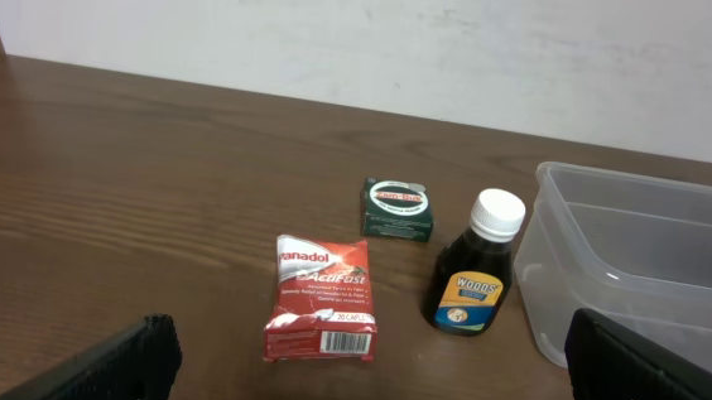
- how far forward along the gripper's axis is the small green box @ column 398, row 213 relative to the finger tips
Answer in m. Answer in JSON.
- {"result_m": 0.249}
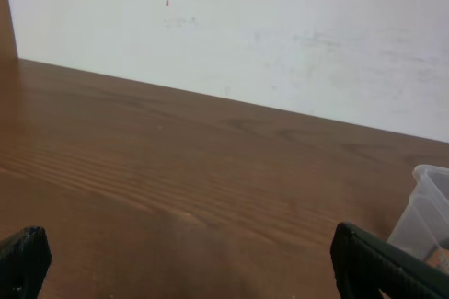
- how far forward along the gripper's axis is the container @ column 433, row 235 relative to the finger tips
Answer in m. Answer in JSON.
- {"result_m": 0.107}
